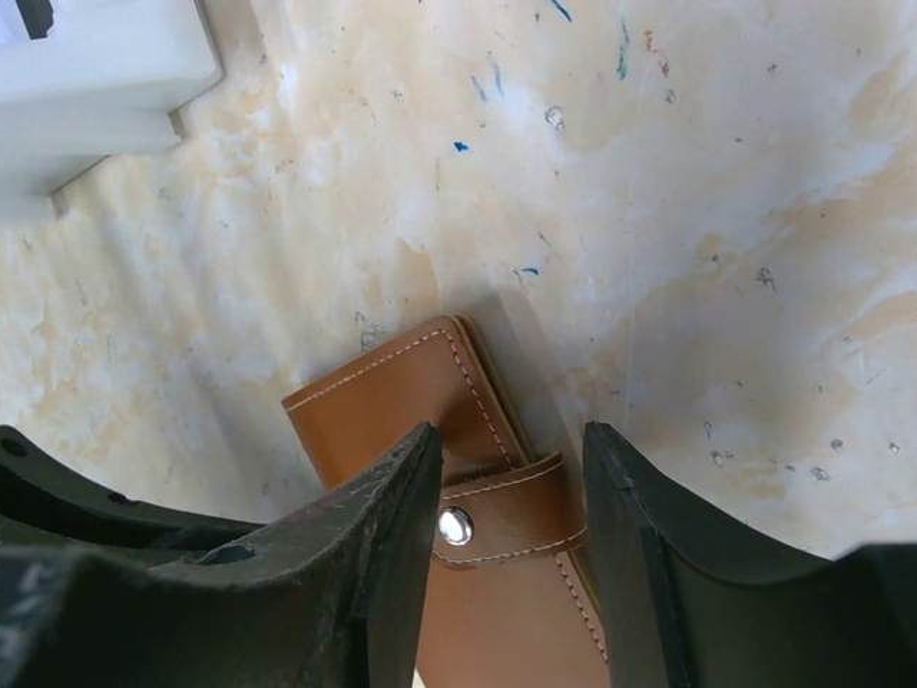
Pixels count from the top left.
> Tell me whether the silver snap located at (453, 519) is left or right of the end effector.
left
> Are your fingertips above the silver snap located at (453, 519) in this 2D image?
Yes
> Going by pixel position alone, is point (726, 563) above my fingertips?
No
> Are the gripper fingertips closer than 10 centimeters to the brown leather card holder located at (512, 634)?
Yes
